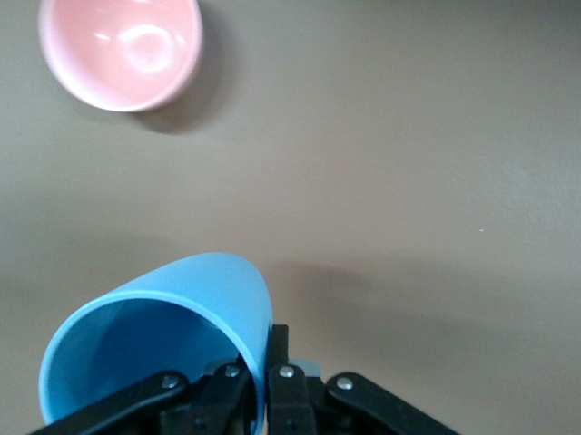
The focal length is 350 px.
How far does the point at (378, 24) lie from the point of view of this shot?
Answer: 334 millimeters.
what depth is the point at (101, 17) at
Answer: 328 millimeters.
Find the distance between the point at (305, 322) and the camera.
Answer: 368 millimeters.
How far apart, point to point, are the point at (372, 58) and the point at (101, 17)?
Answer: 260 millimeters.
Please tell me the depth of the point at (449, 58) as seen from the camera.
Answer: 334 millimeters.
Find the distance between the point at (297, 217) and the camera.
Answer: 357 millimeters.
